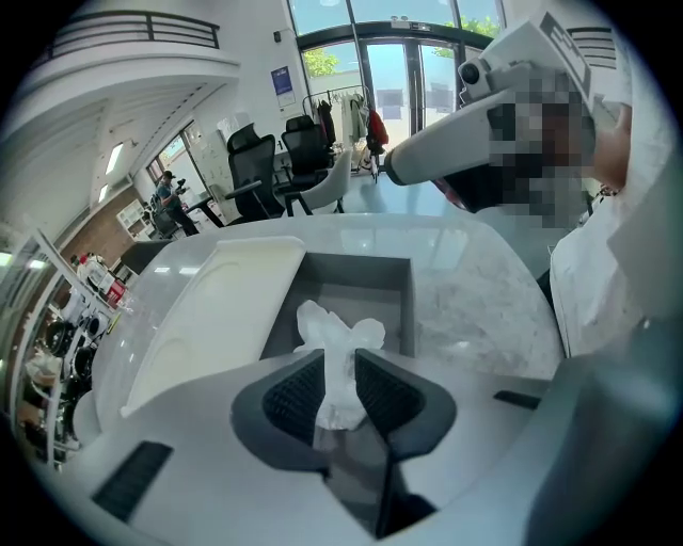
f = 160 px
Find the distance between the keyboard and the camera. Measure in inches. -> I don't see the keyboard anywhere in the frame.
How much distance separates the camera from the open grey box? Measure in inches. -> 8.0 inches
What's the distance to the surface at (222, 205) from the camera position? Measure in inches. -> 110.2 inches
